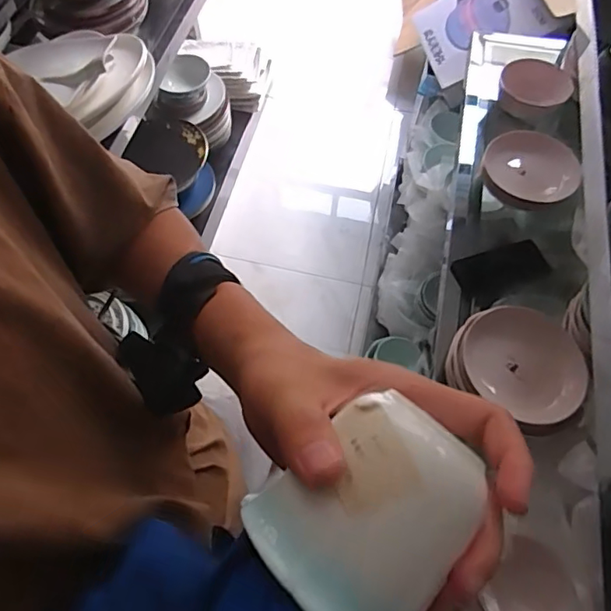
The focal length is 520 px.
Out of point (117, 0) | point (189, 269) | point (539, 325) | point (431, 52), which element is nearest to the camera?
point (189, 269)

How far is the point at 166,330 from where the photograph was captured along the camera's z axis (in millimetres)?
348

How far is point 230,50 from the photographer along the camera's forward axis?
174.7 cm

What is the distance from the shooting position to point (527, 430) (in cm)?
79.7

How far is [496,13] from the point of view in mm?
1408

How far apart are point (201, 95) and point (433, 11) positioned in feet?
2.453

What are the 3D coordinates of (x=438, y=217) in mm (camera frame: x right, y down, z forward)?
(333, -227, 1329)

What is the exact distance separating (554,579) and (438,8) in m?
1.474

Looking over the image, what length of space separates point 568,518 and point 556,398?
156mm

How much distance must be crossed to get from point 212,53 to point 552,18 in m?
1.061

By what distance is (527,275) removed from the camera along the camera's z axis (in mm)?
1018

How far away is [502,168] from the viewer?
1.068 metres

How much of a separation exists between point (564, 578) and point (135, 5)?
147.0 centimetres

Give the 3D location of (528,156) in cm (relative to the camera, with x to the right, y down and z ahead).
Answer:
(44.6, -30.2, 106.0)

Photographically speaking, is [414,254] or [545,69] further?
[414,254]

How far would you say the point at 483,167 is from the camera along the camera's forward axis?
1.060 metres

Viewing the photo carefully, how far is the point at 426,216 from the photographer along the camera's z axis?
1.381 meters

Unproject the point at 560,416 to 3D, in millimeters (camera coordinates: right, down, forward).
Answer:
(351, 149, 766)

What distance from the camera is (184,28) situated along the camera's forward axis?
4.785 feet

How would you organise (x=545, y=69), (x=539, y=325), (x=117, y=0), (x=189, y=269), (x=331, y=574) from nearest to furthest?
(x=331, y=574), (x=189, y=269), (x=539, y=325), (x=545, y=69), (x=117, y=0)

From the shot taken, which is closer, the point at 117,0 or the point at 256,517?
the point at 256,517

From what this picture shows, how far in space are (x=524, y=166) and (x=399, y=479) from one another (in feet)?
3.349
